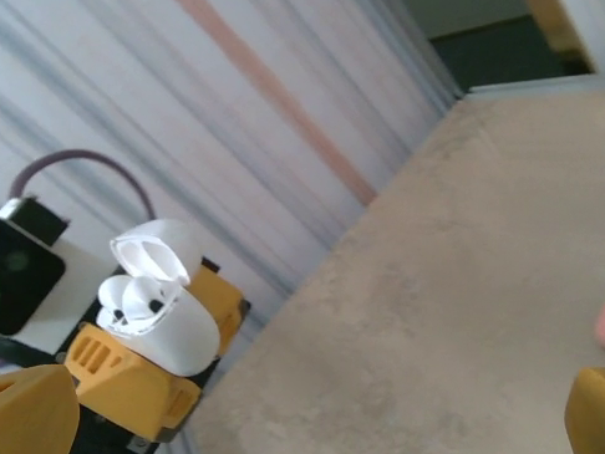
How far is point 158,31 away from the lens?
72.4 centimetres

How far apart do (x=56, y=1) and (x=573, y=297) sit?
0.733m

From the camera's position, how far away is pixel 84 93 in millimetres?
702

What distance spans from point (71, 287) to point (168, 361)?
108 millimetres

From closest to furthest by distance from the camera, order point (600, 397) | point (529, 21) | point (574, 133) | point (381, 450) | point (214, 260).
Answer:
point (600, 397) → point (381, 450) → point (574, 133) → point (214, 260) → point (529, 21)

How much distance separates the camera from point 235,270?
836 mm

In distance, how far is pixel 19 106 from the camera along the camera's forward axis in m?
0.676

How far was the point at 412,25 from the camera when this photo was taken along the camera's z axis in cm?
85.0

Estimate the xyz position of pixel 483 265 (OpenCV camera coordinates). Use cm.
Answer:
(20.7, 4.4, 55.6)

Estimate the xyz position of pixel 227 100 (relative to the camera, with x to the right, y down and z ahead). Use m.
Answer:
(-0.120, -0.203, 0.781)

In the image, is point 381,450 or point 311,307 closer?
point 381,450

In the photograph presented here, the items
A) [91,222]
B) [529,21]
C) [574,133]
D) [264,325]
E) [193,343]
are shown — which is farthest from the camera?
[529,21]

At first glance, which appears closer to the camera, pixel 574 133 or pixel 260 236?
pixel 574 133

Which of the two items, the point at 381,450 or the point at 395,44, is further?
the point at 395,44

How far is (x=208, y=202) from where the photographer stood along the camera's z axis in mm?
798

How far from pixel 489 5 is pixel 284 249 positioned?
2.668m

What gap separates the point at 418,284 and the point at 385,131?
14.90 inches

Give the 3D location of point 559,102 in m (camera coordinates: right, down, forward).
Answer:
(0.357, -0.173, 0.662)

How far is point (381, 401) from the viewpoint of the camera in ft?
1.732

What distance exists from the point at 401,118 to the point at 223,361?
54.2cm

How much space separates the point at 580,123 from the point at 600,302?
0.913 feet

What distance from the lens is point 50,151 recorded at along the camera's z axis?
0.700 meters

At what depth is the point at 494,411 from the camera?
0.431 m
